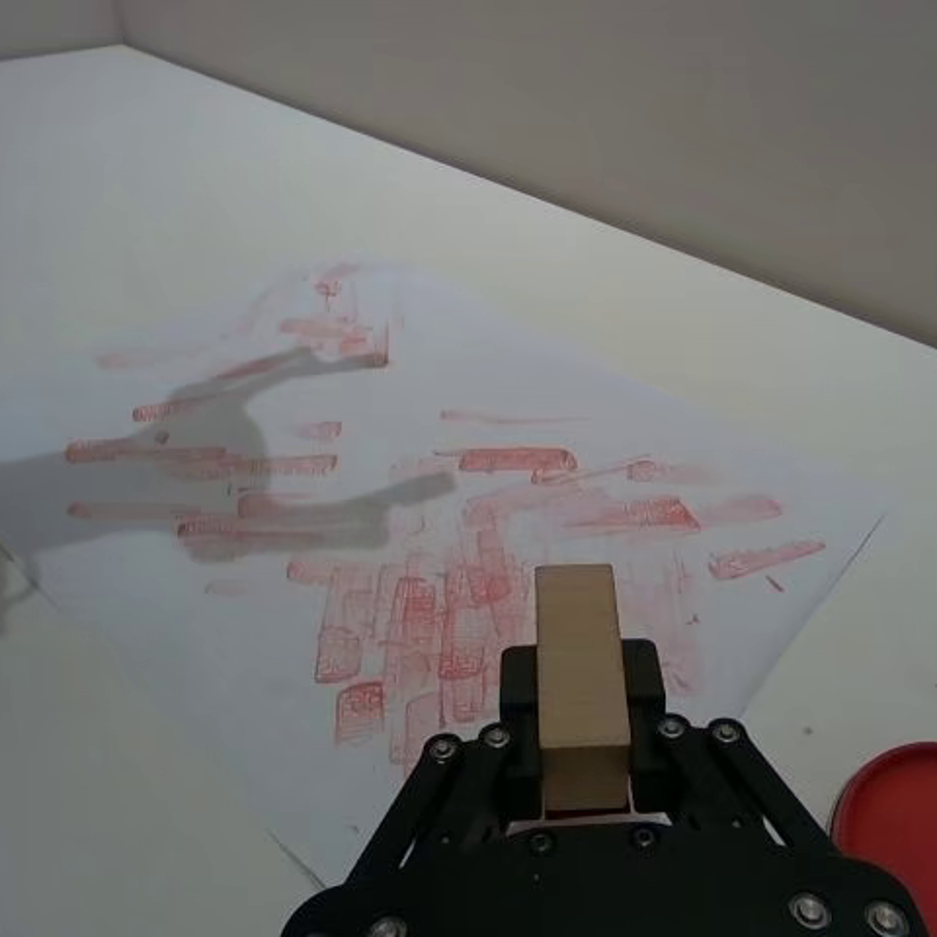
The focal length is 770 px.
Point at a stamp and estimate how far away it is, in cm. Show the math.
Position in the image: (576, 662)
Opposite edges: (538, 692), (627, 689)
Apparent span = √((627 − 538)² + (692 − 689)²) = 89 px
Actual span ≈ 1.7 cm
Depth = focal length × actual span ÷ apparent span = 770 × 1.7 ÷ 89 = 14.7 cm
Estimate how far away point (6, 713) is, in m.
0.20
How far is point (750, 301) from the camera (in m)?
0.39
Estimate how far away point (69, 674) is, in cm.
20.5
